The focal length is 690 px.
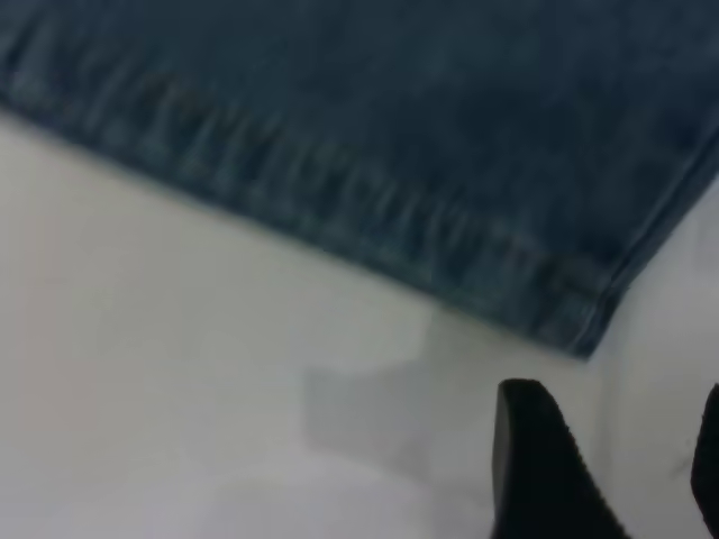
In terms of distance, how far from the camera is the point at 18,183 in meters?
0.185

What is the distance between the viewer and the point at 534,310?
16.7 centimetres

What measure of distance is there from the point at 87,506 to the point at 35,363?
0.045 metres

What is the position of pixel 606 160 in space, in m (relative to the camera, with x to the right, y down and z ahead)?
(0.056, -0.028, 0.162)

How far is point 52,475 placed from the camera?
0.202m

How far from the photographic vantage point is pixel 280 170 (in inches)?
6.79

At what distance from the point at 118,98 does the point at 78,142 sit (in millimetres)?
17

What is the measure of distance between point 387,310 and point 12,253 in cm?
10.3

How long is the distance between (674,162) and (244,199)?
104 mm

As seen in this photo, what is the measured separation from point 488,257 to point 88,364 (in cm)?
11.4

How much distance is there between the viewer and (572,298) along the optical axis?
165 mm

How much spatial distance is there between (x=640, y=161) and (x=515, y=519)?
0.107 metres

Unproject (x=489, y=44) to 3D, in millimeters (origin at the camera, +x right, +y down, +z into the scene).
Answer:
(28, -54, 161)

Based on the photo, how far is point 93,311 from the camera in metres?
0.190

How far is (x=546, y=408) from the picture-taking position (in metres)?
0.112

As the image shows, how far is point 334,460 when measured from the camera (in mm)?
190

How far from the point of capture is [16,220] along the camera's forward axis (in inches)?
7.36

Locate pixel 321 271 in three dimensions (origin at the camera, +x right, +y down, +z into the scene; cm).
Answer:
(-1.2, -0.2, 17.9)
